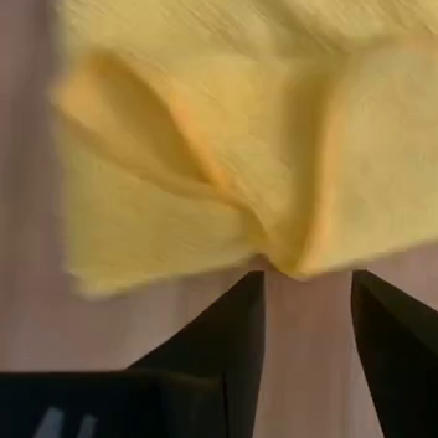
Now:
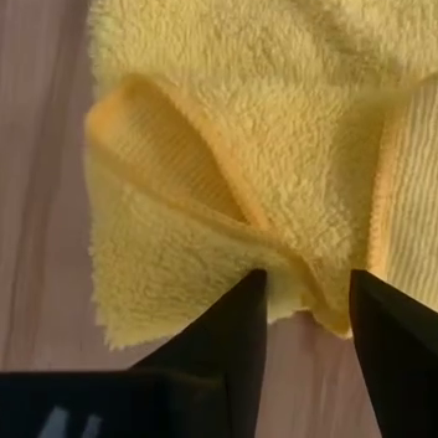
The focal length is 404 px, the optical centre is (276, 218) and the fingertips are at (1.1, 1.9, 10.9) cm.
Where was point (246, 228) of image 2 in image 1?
[206, 187]
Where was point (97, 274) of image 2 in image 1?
[70, 233]
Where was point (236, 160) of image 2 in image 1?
[197, 127]
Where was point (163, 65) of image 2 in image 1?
[128, 43]
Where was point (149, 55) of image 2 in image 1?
[114, 33]
